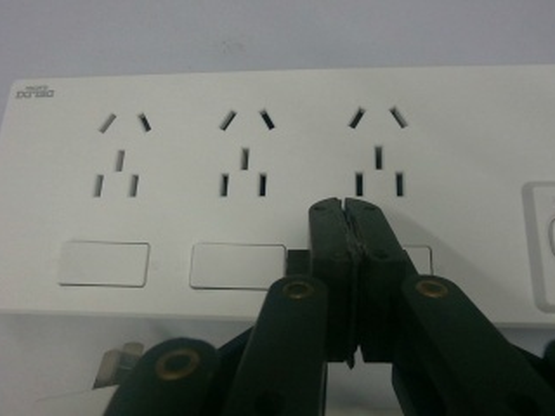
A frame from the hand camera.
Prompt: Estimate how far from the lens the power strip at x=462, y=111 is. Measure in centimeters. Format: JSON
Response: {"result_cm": 11.9}

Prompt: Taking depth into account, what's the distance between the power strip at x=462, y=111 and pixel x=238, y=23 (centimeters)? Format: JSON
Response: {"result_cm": 10.8}

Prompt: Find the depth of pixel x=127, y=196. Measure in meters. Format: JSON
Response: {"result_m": 0.131}

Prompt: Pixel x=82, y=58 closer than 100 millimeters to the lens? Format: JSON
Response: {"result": false}

